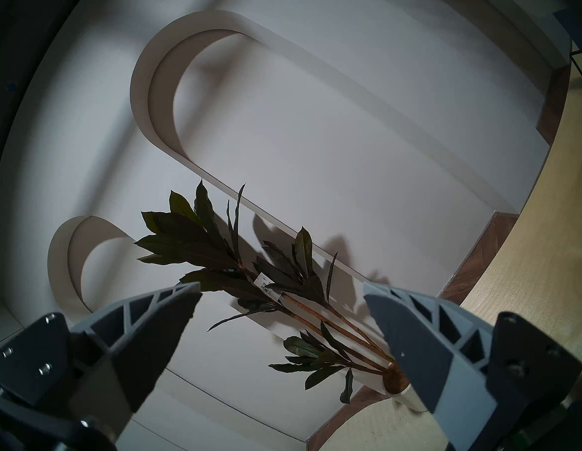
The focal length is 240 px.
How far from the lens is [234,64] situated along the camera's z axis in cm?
126.3

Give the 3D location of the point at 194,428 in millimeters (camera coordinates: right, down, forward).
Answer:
(-632, 1355, 1398)

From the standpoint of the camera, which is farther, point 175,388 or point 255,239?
point 175,388

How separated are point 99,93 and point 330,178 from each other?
1374 mm

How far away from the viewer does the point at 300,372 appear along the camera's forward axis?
149.8cm

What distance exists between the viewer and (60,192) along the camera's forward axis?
3.914 feet

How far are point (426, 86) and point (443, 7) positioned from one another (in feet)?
2.411

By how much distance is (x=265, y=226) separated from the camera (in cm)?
119.7

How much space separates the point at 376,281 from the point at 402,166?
2.247 feet

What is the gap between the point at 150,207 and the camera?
1.195 meters

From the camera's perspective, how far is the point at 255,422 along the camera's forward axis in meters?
1.567

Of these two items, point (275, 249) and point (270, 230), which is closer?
point (275, 249)

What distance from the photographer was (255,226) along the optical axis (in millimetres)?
1198

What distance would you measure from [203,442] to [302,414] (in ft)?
2.348

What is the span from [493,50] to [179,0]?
192.1cm

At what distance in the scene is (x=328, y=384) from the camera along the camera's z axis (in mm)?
1500

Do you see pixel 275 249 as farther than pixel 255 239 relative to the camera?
No

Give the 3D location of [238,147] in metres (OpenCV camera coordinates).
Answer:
(-0.293, -0.440, 1.335)

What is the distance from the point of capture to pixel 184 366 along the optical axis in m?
1.529

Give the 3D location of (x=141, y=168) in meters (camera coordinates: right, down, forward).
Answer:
(-0.767, -0.291, 1.165)

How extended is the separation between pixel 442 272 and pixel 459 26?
1549 mm
